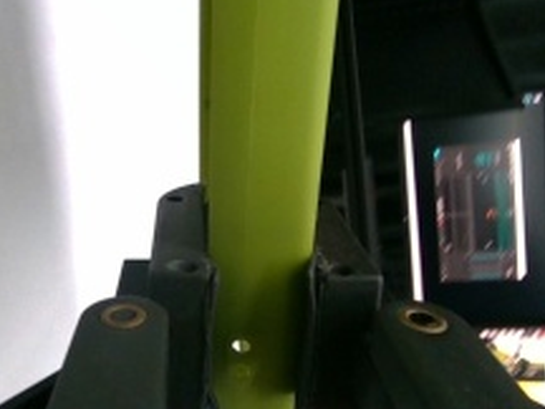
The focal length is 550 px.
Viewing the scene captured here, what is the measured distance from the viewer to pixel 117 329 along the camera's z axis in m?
0.07

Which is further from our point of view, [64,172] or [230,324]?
[64,172]

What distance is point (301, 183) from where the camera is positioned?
0.249 feet

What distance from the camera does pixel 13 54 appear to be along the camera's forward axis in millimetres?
164

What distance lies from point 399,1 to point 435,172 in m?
0.49

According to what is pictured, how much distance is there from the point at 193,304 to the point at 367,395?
0.03 meters

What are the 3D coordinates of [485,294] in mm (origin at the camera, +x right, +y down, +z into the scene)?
(610, 261, 1722)

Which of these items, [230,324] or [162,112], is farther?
[162,112]

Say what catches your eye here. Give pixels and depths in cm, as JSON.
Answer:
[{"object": "lit screen", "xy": [475, 195], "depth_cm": 165.5}, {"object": "case", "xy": [271, 77], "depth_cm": 7.0}]

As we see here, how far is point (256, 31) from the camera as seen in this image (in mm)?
68

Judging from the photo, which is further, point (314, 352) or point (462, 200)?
point (462, 200)

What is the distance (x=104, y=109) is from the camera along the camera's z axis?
225 millimetres

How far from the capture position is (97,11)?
0.732ft

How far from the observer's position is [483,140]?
162.0cm

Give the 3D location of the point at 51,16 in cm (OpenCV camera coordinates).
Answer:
(-8.0, -6.9, 18.8)

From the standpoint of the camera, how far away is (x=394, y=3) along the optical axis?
1.56 metres

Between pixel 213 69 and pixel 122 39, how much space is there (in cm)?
19.9
